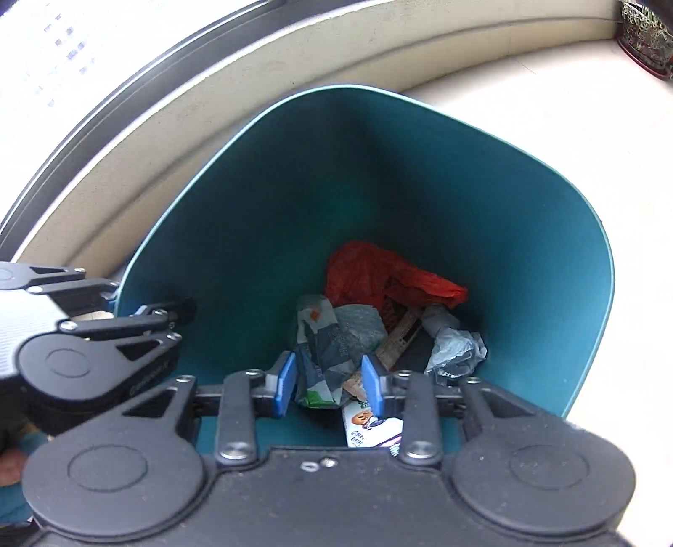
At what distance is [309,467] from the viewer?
54 millimetres

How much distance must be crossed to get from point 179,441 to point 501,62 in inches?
30.24

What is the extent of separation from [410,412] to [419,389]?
16 mm

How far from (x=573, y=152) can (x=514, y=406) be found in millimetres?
539

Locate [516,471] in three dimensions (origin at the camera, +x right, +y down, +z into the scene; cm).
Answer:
(3.7, 3.5, 4.5)

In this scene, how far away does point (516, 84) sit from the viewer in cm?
41.2

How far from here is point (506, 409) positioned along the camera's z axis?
0.242ft

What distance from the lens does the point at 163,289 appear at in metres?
0.175

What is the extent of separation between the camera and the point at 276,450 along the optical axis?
0.059m

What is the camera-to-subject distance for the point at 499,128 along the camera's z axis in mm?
394

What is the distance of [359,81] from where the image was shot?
0.392m

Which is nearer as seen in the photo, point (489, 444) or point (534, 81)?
point (489, 444)

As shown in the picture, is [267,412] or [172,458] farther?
[267,412]

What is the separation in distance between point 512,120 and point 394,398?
1.756ft

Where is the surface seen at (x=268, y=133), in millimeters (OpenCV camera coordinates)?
(-41, -109, 180)

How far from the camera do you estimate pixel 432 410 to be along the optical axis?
74 millimetres

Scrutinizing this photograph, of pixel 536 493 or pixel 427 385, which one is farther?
pixel 427 385
